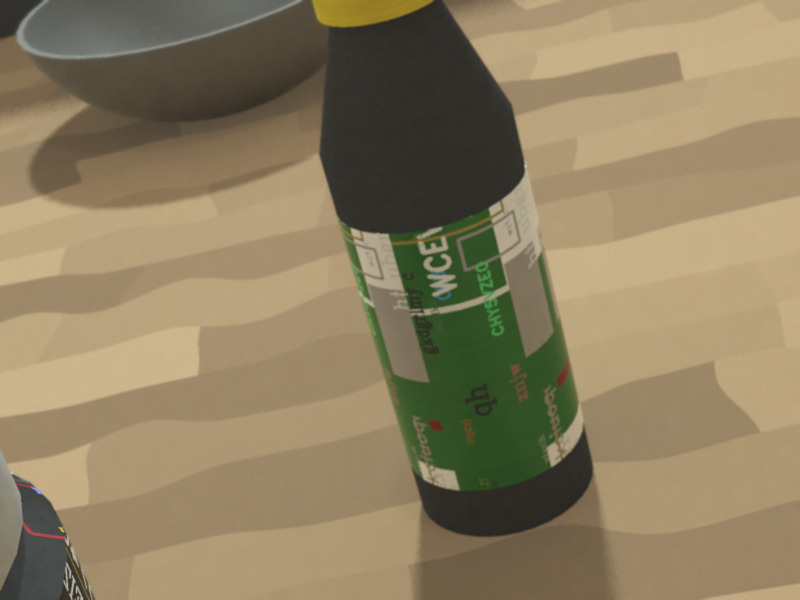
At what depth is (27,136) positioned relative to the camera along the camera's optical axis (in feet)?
2.440

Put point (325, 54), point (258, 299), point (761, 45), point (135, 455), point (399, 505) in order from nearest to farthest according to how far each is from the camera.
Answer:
point (399, 505) < point (135, 455) < point (258, 299) < point (761, 45) < point (325, 54)

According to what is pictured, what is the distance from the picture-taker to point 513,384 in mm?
370

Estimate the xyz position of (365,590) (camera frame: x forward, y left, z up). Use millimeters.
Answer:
(385, 9, -73)

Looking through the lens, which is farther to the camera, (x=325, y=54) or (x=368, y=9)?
(x=325, y=54)

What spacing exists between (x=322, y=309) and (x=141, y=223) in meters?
0.131

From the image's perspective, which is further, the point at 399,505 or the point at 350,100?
the point at 399,505

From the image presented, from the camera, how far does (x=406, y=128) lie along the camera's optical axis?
339 millimetres

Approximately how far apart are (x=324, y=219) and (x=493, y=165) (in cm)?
23.7

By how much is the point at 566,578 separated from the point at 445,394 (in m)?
0.053

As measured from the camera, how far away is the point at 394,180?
13.49 inches

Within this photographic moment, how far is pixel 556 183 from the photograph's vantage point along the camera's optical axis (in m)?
0.558

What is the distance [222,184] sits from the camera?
633mm

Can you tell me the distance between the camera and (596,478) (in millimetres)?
401

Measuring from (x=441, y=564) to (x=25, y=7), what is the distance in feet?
2.170

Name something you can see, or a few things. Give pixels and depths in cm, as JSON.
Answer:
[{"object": "bowl", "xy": [180, 68], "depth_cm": 64.2}]

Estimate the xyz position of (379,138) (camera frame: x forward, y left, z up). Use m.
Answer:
(0.341, 0.005, 0.036)

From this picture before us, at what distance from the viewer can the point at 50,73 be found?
0.674 meters
